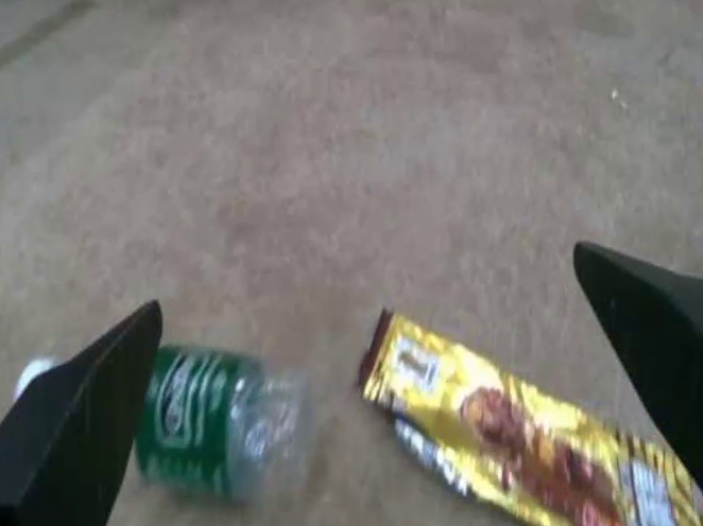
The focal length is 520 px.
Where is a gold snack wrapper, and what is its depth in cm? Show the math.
Location: (607, 492)
Edge pixels: (515, 516), (572, 405)
Apparent size = sqrt((572 - 515)^2 + (516 - 405)^2) = 125 px
Physical size: about 6.6 cm
Depth = focal length * physical size / apparent size = 520 * 6.6 / 125 = 27.5 cm
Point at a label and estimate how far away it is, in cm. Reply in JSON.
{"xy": [193, 383], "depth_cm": 26.7}
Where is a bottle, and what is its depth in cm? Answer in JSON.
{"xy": [228, 423], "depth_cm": 25.8}
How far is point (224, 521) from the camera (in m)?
0.29
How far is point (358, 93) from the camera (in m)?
0.56
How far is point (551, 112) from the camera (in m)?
0.52
